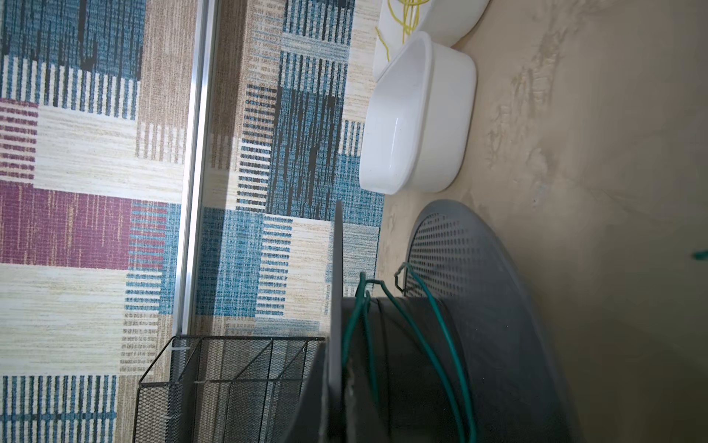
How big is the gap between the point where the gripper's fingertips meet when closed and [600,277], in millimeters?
149

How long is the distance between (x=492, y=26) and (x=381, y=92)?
0.20 metres

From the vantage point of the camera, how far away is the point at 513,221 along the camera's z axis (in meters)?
0.20

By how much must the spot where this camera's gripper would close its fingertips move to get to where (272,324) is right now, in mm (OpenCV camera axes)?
(-148, 178, 456)

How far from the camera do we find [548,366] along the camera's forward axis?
0.07 meters

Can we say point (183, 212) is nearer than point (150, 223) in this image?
Yes

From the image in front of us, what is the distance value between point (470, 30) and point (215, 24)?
430 millimetres

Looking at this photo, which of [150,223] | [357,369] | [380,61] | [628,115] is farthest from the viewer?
[150,223]

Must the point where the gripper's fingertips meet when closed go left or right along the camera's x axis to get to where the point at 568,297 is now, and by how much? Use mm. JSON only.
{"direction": "right", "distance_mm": 139}

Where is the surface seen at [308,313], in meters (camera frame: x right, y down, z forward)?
(-0.072, 0.210, 0.558)

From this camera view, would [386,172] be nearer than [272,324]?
Yes

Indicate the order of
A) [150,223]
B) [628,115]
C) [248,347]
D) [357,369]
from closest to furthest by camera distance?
[357,369] → [628,115] → [150,223] → [248,347]

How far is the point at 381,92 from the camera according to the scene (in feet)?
1.39

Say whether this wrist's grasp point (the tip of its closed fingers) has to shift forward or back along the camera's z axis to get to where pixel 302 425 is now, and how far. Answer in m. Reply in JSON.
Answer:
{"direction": "back", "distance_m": 0.037}

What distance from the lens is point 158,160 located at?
49.1 cm

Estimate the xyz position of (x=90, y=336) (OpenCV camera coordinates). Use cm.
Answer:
(-49.1, 22.7, 48.7)

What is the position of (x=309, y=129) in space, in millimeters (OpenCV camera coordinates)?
(-65, -171, 536)

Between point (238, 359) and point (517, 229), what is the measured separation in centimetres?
57.9

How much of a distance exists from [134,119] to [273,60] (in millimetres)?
291

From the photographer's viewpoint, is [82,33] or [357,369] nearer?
[357,369]

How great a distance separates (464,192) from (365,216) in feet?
1.02

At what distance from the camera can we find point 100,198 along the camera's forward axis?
47.5 cm

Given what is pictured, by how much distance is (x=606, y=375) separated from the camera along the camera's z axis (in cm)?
12.8

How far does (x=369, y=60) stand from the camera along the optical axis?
1.773 feet

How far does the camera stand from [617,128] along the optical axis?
0.443 ft

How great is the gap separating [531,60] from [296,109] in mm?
426

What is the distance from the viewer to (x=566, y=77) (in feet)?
0.54
